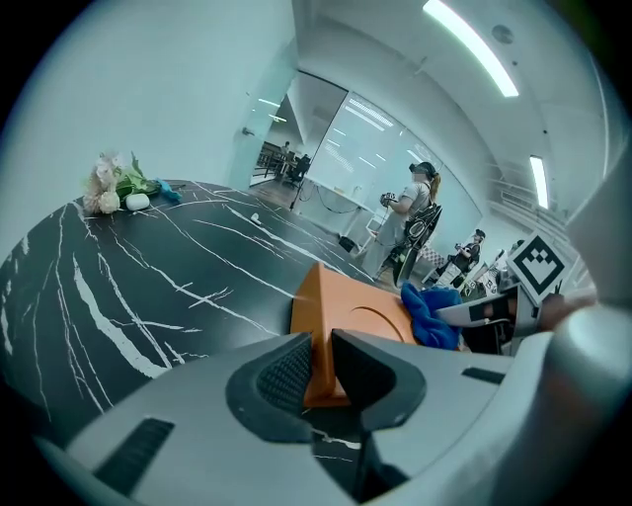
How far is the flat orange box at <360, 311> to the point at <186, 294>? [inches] Close to 8.0 in.
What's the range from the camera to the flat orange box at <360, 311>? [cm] It's roughly 14.7 cm from the lens.
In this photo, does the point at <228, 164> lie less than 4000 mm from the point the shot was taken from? yes
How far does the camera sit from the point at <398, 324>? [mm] It's about 153 mm away.
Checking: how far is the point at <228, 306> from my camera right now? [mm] Looks like 160 mm.
